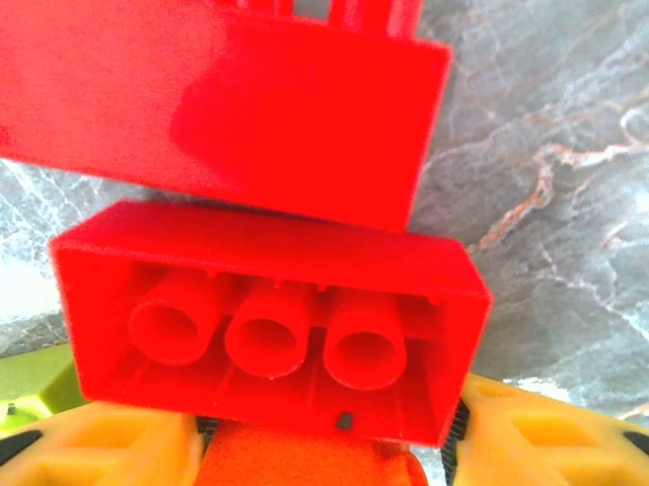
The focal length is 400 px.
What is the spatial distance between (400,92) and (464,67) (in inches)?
1.33

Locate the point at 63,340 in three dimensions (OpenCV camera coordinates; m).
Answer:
(-0.065, 0.025, 0.096)

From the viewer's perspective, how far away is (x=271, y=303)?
6.0 centimetres

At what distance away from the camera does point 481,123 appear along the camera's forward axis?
0.067 metres

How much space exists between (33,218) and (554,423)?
0.109 metres

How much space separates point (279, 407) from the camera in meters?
0.065

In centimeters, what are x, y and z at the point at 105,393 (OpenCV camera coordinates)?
(-3.8, 2.6, 6.7)

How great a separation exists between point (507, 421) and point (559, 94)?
0.056 meters

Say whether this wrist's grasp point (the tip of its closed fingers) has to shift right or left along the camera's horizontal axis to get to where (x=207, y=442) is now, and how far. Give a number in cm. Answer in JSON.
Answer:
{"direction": "left", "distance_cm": 2.5}

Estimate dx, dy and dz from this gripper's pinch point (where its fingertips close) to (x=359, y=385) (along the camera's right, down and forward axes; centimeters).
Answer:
(0.4, -1.3, -3.3)

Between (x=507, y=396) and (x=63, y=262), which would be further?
(x=507, y=396)

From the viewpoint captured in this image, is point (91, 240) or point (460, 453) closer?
point (91, 240)

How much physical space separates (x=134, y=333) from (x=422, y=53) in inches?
2.22

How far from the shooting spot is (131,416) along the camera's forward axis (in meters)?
0.070

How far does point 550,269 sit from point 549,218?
11 millimetres

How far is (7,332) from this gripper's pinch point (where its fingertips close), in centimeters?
8.0

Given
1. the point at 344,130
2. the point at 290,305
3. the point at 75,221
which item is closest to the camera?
the point at 344,130

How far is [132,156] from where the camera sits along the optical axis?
42 mm

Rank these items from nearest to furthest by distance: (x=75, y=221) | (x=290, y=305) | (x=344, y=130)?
(x=344, y=130), (x=290, y=305), (x=75, y=221)

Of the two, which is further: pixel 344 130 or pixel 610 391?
pixel 610 391

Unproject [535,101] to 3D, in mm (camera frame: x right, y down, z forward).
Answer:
(34, -23, 65)

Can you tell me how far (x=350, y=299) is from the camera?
0.206 feet

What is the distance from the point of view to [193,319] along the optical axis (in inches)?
2.35

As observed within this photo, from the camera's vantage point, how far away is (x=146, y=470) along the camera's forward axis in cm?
5.5

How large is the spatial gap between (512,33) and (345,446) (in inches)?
2.87

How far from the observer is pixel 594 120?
0.066 metres
